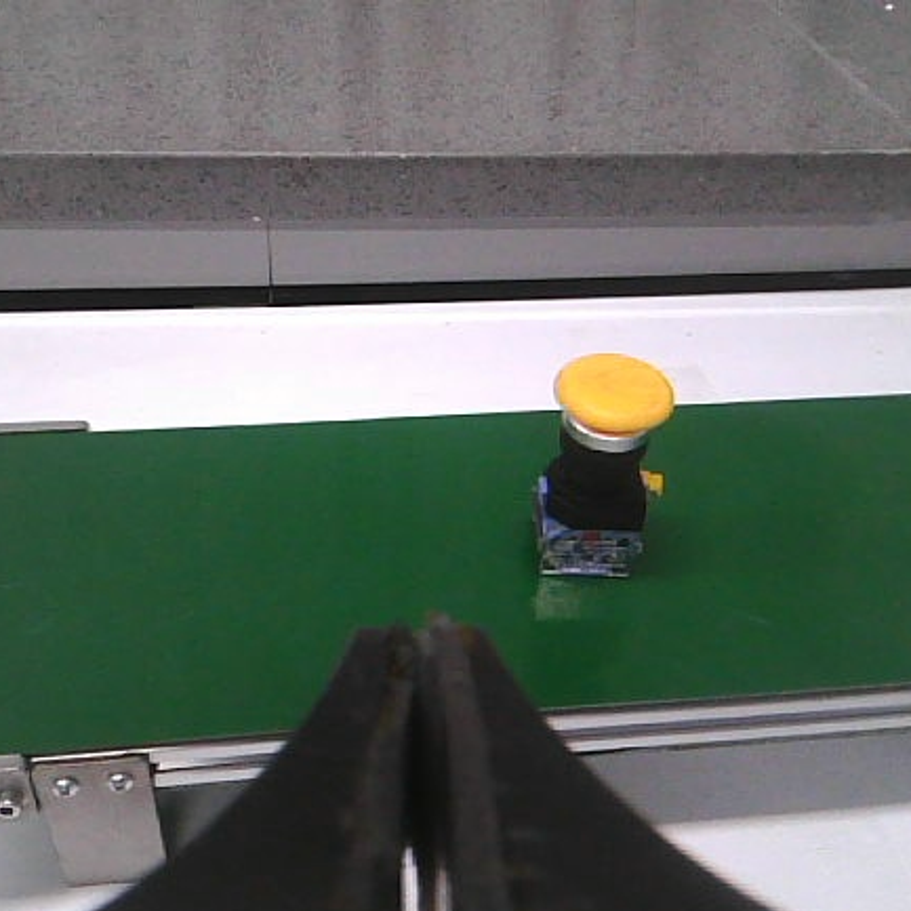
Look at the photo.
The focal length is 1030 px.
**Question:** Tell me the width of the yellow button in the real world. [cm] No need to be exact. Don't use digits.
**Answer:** Four centimetres.

